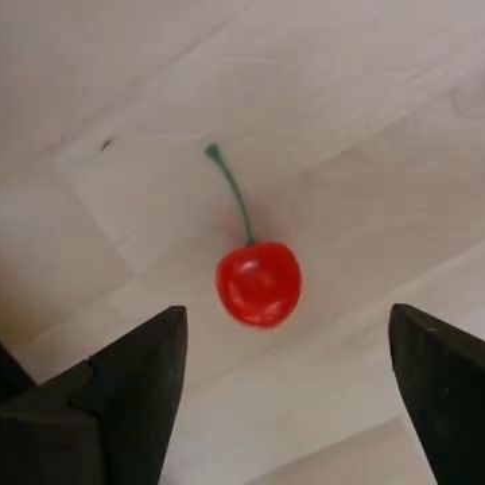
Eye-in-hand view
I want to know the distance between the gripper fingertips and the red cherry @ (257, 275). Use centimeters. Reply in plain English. The Euclidean distance from the gripper fingertips to the red cherry @ (257, 275) is 2.1 centimetres.
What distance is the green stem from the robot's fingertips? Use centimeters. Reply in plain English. From the end effector fingertips to the green stem it is 5.4 centimetres.
